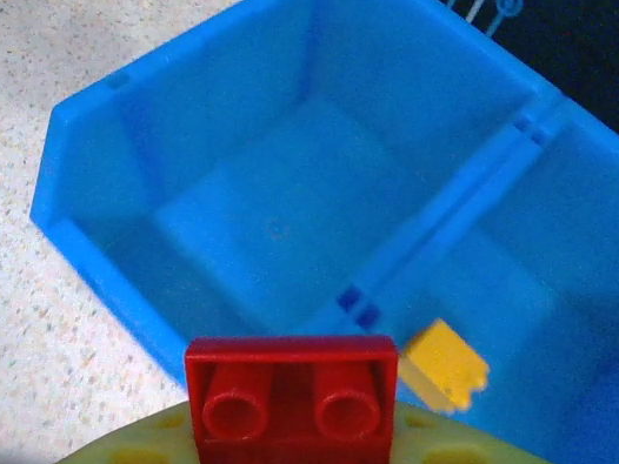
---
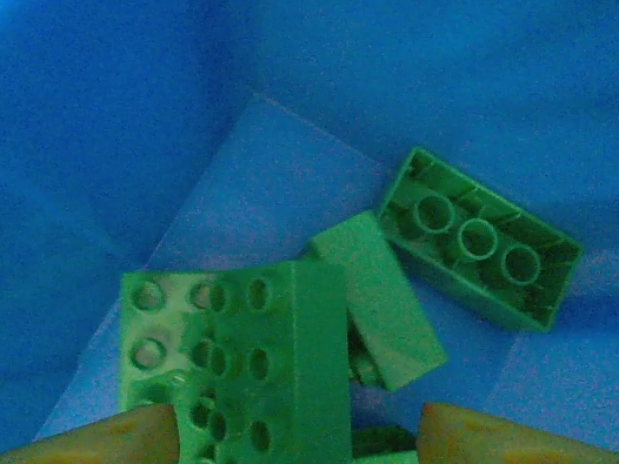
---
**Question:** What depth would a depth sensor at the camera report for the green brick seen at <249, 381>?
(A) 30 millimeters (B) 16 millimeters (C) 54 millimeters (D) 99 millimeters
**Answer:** (D)

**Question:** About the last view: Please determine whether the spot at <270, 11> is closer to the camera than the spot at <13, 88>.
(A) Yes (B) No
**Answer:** (B)

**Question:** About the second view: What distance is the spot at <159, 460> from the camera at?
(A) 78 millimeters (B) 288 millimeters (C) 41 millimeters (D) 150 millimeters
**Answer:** (A)

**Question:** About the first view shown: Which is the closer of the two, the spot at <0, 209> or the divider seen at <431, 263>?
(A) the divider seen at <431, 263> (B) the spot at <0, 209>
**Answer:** (A)

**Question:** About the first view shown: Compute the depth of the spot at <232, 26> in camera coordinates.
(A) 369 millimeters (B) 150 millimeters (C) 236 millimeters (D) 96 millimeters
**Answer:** (C)

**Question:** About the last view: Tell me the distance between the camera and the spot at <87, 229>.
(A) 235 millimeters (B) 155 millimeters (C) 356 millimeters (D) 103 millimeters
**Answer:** (D)

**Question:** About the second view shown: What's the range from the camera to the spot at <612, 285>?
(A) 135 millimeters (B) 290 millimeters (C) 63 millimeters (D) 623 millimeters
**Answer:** (A)

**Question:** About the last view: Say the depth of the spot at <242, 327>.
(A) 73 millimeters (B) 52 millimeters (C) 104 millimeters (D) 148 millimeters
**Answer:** (C)

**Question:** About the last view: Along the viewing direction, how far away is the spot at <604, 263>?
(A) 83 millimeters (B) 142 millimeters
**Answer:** (B)

